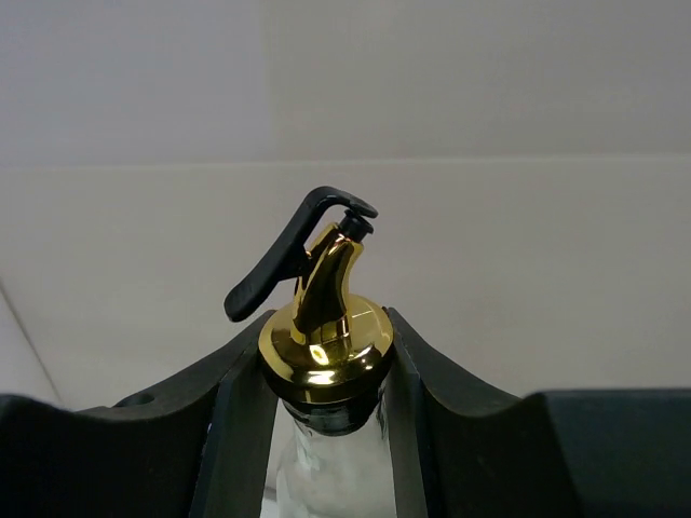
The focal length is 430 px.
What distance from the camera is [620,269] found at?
41.5 cm

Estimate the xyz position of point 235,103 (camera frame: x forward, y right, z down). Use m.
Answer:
(0.505, -0.133, -0.189)

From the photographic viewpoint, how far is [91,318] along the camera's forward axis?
2.471 feet

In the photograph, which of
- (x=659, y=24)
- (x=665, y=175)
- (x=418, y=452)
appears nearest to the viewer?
(x=418, y=452)

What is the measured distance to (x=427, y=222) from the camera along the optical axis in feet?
1.55

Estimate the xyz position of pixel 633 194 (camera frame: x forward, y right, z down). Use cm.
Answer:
(38.9, 26.3, -6.2)

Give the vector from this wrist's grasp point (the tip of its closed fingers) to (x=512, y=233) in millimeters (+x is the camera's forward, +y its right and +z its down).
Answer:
(293, 176, -49)

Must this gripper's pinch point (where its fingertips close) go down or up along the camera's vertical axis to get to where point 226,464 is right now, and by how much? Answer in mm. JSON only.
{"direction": "down", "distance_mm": 17}

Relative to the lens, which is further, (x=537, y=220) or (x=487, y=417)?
(x=537, y=220)

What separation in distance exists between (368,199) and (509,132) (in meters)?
0.16

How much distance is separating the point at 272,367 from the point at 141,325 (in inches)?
27.20

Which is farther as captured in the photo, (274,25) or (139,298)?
(139,298)

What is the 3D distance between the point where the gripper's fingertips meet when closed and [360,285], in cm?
38.3

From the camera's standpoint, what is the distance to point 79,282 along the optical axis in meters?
0.72

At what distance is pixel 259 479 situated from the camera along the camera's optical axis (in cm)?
10.4

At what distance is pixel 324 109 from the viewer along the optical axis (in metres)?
0.47

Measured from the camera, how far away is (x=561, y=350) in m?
0.47

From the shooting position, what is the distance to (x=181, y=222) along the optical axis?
0.60 meters

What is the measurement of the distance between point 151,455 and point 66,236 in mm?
781

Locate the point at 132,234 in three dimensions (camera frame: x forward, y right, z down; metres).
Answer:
(0.639, -0.324, -0.041)

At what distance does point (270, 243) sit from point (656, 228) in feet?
1.38

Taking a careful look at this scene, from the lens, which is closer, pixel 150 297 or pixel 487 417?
pixel 487 417

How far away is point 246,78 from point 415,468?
19.83 inches

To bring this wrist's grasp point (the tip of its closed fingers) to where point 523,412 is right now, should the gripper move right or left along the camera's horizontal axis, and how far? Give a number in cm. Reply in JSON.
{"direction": "right", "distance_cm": 2.0}

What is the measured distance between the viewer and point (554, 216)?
0.42 m

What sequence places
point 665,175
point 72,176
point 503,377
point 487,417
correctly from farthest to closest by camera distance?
point 72,176, point 503,377, point 665,175, point 487,417

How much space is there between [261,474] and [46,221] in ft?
2.52
